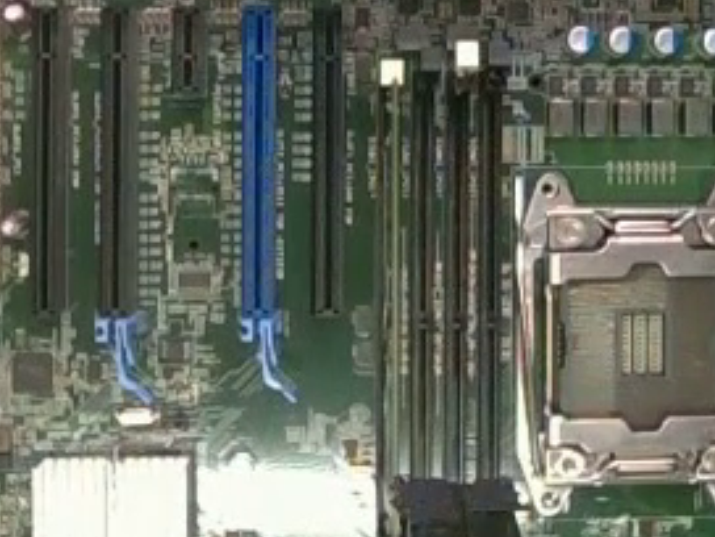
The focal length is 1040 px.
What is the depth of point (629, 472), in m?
0.315
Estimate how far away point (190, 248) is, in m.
0.312
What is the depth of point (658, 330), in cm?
31.8
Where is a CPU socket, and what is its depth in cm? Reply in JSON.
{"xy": [647, 385], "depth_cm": 31.7}
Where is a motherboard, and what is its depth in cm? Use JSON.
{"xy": [300, 193], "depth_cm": 31.4}
